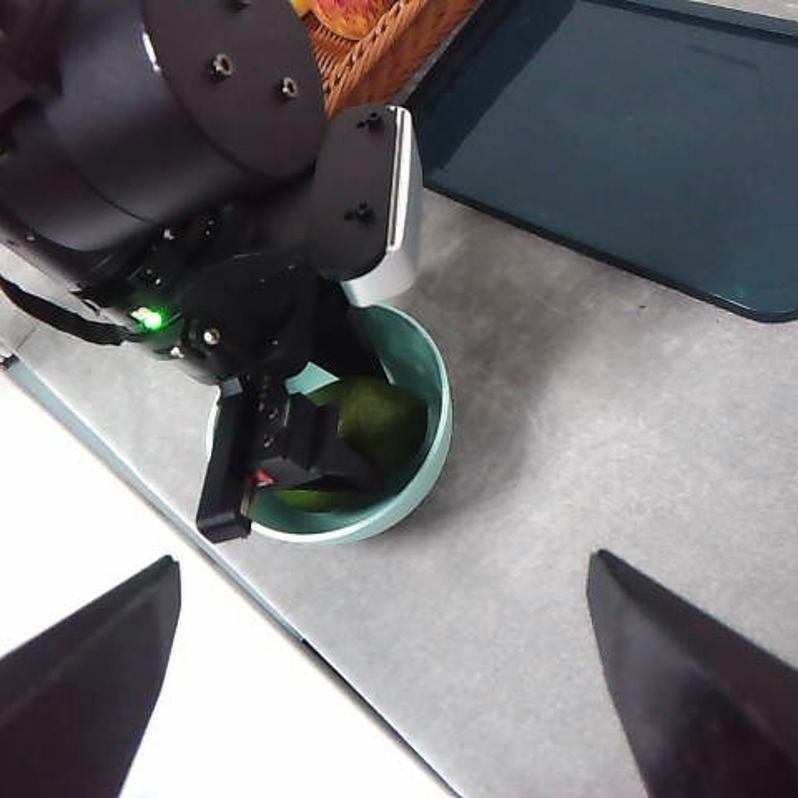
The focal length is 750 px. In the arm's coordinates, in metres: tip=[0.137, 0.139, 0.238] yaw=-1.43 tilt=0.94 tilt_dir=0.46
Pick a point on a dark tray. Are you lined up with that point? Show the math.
Dark tray: pixel (670, 150)
Spot straight below the gripper: (596, 716)
Error right in the picture ≈ 0.074 m
Error up in the picture ≈ 0.268 m
Picture right, in the arm's axes = (cos(yaw), sin(yaw)) = (cos(-1.43), sin(-1.43)) = (0.140, -0.990)
Picture up, in the arm's axes = (-sin(yaw), cos(yaw)) = (0.990, 0.140)
Move = error right × picture right + error up × picture up = 0.074 × (0.140, -0.990) + 0.268 × (0.990, 0.140) = (0.276, -0.036) m
Goal = tip + move = (0.137, 0.139) + (0.276, -0.036) = (0.413, 0.103) m
Distance to move = √(0.276² + (-0.036)²) = 0.278 m
Lined up (within 0.02 m)? 0.278 ≥ 0.02, so no
